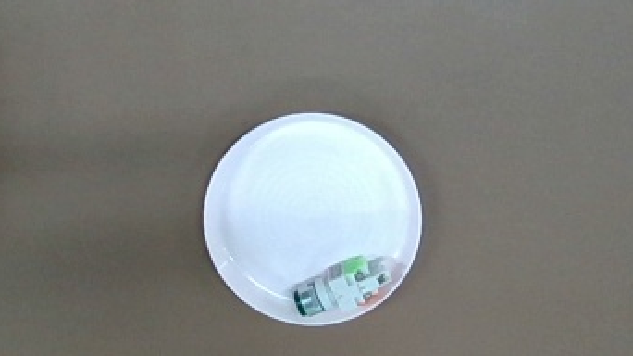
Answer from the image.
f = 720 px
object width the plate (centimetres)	18
